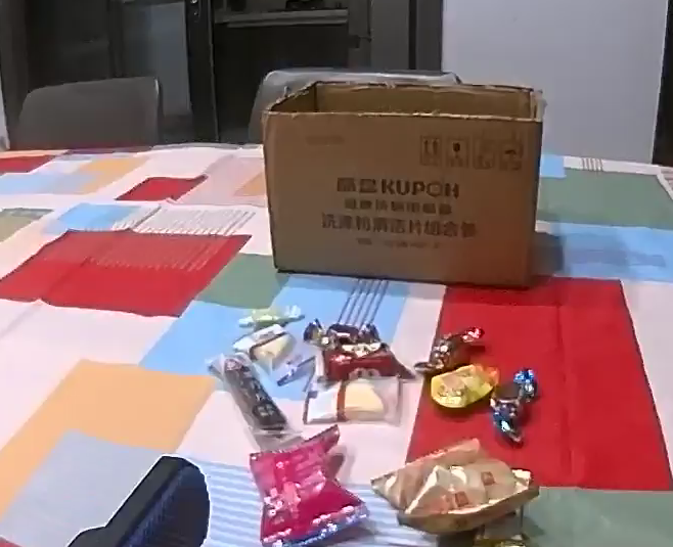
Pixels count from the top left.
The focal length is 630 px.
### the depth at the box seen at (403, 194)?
Approximately 0.52 metres.

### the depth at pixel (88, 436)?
Approximately 0.39 metres.

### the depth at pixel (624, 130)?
Approximately 1.55 metres.

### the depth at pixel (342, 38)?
Approximately 3.56 metres.

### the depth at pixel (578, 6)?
Approximately 1.44 metres.

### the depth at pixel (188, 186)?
Approximately 0.85 metres.

